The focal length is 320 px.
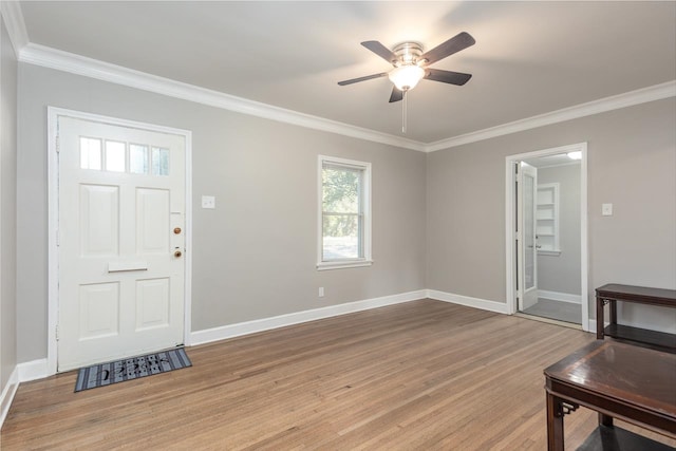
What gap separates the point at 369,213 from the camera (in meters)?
4.95

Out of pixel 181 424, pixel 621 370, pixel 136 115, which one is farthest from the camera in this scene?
pixel 136 115

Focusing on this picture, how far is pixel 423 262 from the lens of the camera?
5.67 metres

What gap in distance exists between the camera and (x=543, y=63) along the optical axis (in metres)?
2.87

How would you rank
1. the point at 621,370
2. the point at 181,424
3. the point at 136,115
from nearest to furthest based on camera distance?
the point at 621,370 → the point at 181,424 → the point at 136,115

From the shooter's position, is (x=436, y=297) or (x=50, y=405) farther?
(x=436, y=297)

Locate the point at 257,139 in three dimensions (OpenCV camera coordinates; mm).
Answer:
(-971, -1028, 3865)

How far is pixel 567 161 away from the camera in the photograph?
572 centimetres

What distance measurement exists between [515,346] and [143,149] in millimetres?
4299

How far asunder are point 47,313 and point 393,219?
431 centimetres

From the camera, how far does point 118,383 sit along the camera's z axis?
257 cm

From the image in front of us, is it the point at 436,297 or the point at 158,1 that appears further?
the point at 436,297

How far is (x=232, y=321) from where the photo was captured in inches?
144

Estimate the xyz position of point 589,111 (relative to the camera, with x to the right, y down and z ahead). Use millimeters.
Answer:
(3035, -1375, 3875)

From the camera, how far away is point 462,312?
4.76m

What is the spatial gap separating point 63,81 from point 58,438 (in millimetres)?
2752

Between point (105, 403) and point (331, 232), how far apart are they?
10.0 ft

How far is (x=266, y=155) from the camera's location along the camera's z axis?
155 inches

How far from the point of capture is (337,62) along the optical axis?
2.86m

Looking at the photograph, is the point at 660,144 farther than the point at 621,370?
Yes

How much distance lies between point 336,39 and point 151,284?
282 centimetres

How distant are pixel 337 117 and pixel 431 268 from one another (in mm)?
3071

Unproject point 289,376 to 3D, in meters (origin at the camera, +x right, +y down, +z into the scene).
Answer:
(-0.41, 1.28, 2.72)
